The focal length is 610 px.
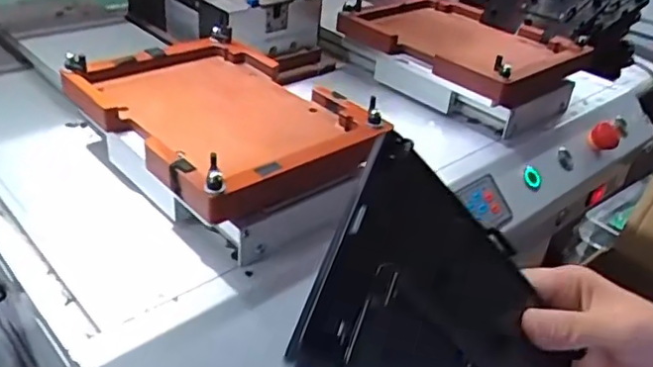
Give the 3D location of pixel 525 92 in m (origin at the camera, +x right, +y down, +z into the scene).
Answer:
(0.182, -0.083, 0.559)

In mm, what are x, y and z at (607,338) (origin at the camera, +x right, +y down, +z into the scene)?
(158, 87, 344)

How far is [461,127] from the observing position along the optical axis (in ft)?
1.922

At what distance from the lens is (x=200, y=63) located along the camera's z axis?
1.733 feet

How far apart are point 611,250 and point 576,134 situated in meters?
0.282

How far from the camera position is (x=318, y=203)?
0.421 m

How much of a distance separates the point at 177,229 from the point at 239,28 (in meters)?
0.259

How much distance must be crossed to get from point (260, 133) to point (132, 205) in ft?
0.373

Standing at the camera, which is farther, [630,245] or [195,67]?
[630,245]

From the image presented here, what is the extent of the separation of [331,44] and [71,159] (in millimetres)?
316

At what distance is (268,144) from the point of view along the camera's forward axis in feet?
1.424

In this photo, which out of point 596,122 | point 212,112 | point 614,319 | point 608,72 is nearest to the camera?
point 614,319

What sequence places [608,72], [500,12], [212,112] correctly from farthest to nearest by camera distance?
[608,72]
[500,12]
[212,112]

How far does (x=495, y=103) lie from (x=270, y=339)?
30.4 cm

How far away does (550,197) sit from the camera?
56.1 centimetres

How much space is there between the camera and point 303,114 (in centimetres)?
47.5

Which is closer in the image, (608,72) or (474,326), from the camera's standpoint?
(474,326)

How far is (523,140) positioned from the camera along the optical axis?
22.48 inches

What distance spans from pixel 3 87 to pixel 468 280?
507 millimetres

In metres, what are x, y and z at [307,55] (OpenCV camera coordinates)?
(-0.021, -0.140, 0.666)

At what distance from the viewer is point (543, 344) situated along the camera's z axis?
336mm

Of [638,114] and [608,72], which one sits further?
[608,72]

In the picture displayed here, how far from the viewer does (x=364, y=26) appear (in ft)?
2.058
